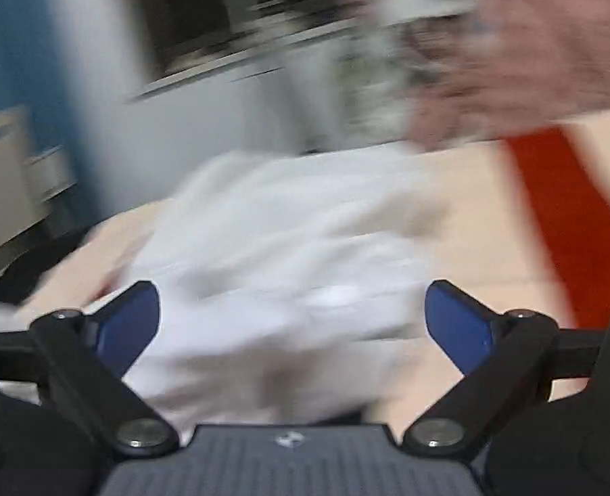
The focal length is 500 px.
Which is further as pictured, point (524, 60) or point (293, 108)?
point (293, 108)

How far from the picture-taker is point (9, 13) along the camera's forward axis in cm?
151.1

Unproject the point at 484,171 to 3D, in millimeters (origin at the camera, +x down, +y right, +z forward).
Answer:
(-69, 172, 455)

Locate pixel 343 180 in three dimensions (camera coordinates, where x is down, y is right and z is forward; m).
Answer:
(-0.063, 0.036, 0.465)

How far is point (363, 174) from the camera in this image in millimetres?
474

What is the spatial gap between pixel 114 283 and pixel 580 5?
1006 millimetres

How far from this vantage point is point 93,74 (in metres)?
1.692

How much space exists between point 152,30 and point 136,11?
0.096 metres

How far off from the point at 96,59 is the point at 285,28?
0.729 m

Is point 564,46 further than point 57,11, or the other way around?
point 57,11

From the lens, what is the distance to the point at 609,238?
306 mm

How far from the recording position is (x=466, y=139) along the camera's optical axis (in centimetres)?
102.6

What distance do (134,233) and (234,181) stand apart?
5.71 inches

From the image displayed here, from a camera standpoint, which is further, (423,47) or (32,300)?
(423,47)

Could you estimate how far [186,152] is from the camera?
5.714 ft

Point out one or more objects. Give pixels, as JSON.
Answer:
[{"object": "white garment", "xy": [285, 237]}]

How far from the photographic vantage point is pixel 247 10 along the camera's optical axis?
1313mm

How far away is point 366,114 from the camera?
1.153 meters
